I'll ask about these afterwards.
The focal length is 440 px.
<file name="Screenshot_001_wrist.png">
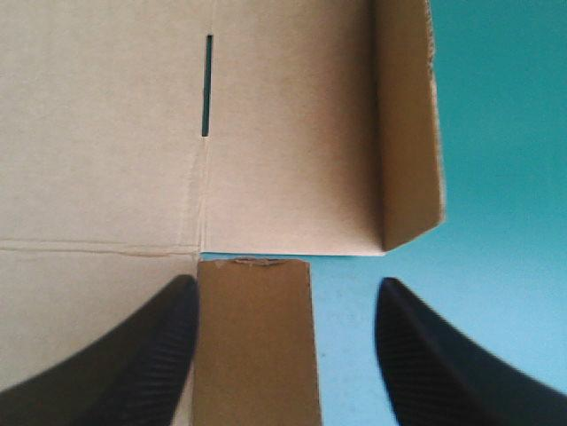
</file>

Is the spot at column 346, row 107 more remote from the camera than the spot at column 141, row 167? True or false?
True.
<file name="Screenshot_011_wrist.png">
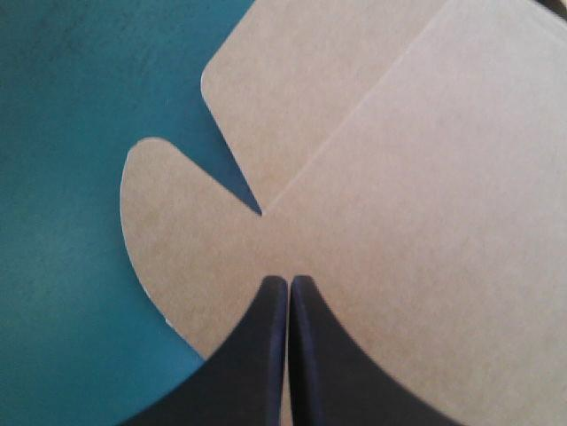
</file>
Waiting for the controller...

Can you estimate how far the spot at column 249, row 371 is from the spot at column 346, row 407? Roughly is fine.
2cm.
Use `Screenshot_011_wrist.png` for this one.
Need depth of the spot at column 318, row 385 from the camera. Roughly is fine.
7cm.
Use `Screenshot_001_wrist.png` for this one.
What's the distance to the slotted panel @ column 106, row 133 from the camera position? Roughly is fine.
21cm.
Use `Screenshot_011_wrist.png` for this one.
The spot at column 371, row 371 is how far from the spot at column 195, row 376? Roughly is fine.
3cm.
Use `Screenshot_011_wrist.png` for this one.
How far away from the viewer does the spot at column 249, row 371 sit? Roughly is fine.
7cm.
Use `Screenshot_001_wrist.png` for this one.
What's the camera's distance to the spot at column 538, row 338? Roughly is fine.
28cm.
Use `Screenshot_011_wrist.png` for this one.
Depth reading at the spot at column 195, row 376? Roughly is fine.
7cm.
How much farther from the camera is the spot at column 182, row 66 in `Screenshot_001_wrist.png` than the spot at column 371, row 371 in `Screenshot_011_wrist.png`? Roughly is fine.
16cm.
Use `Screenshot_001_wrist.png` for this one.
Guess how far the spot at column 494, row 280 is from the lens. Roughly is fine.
28cm.
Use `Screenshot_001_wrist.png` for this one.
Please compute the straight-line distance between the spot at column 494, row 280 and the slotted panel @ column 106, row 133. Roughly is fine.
25cm.
